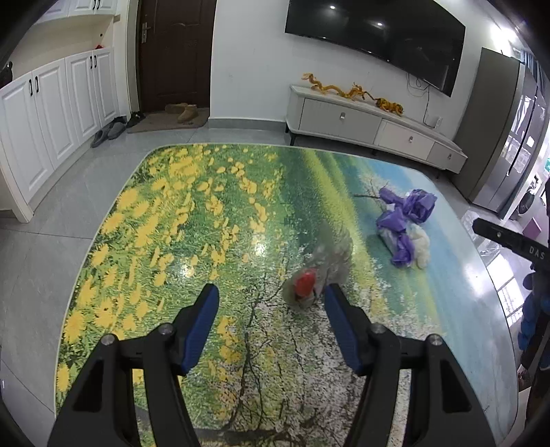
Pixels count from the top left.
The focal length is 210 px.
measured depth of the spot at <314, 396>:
5 in
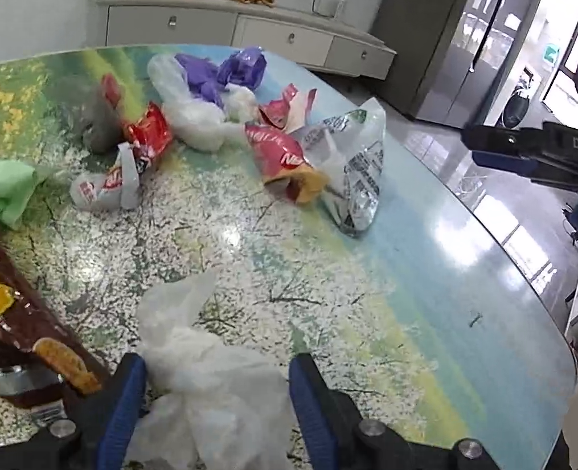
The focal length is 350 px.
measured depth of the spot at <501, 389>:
7 in
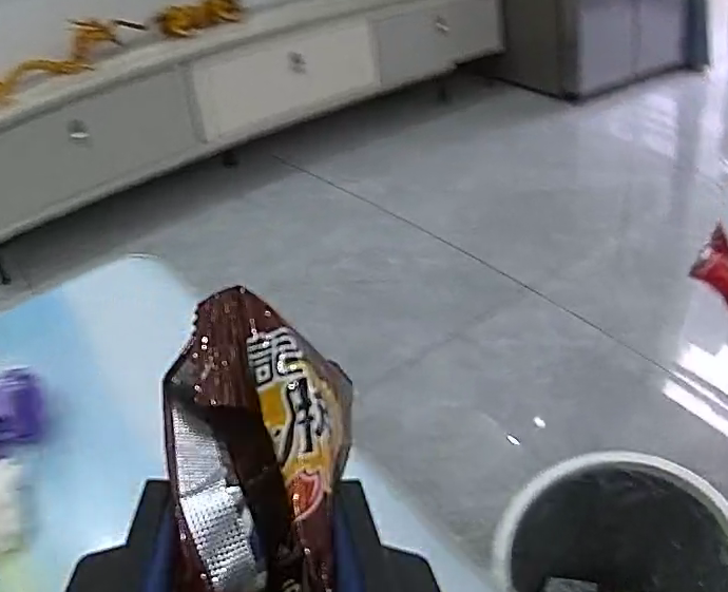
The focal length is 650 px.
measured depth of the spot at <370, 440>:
39 in
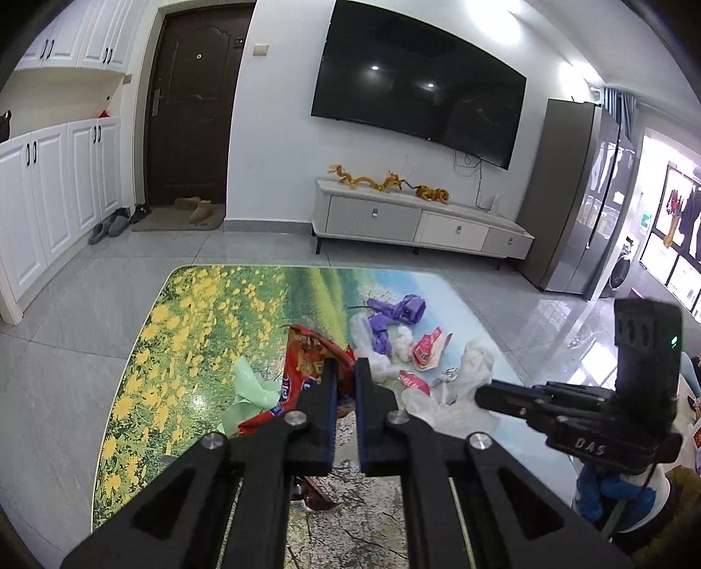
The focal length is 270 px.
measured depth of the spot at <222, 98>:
63 in
